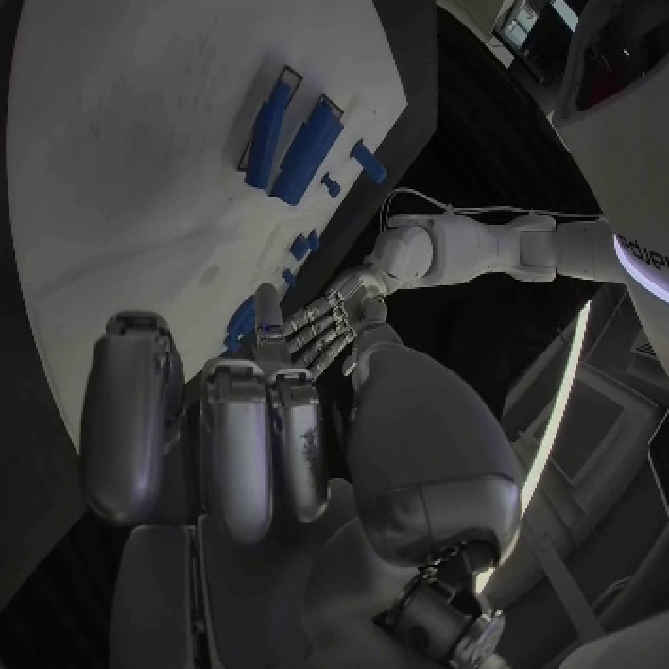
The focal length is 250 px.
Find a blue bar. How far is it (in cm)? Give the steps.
Pixel: (269, 120)
Edge pixels: (254, 186), (279, 81)
Span in the image = sqrt((279 - 254)^2 + (186 - 81)^2) = 108 px
True span: about 5.0 cm
Distance = focal length * true span / span in the image = 250 * 5.0 / 108 = 11.6 cm
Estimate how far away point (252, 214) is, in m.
0.20
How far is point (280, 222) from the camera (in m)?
0.25
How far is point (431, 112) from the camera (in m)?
0.43
